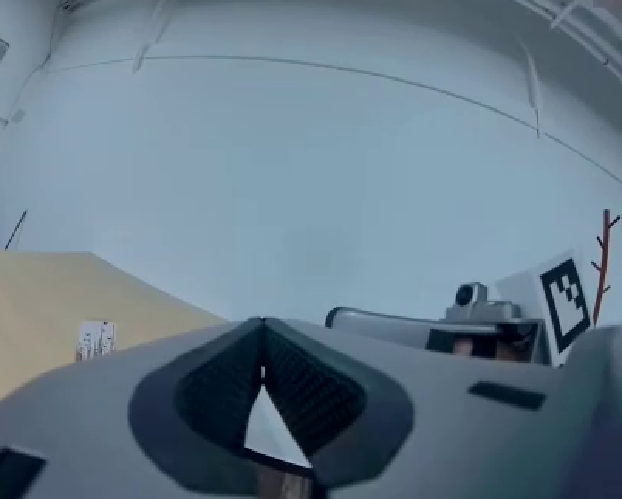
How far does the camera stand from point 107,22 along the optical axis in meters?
0.957

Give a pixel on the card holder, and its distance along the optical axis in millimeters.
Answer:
(95, 340), 446 millimeters

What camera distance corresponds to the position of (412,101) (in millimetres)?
1040

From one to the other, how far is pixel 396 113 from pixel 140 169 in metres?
1.441

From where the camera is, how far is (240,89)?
1025 millimetres

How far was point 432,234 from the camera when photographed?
107.1 cm

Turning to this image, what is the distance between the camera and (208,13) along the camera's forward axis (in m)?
1.028

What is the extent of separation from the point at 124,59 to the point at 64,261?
151.6cm

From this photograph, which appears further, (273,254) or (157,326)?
(273,254)

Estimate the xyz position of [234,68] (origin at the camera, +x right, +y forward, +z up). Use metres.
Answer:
(-0.396, 1.016, 1.014)

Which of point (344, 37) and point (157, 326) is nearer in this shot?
point (157, 326)

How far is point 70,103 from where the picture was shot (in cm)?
100.0

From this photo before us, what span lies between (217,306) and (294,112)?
3.415 feet

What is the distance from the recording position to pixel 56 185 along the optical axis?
1.039m

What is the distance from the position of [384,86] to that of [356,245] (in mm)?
831

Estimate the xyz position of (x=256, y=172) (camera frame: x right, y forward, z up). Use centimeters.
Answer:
(-25.7, 105.1, 36.5)

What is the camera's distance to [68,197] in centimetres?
104.6
